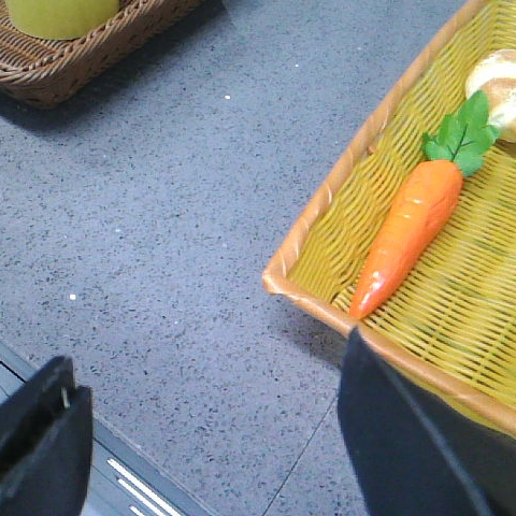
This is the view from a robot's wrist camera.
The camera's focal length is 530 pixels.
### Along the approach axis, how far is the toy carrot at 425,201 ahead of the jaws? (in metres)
Approx. 0.249 metres.

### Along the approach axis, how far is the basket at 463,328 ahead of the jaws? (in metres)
Approx. 0.204 metres.

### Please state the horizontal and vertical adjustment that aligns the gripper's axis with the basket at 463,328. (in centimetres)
Go 16.3 centimetres right and 9.8 centimetres down.

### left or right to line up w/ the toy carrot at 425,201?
My answer: right.

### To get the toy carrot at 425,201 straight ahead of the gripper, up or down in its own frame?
It's down in the gripper's frame.

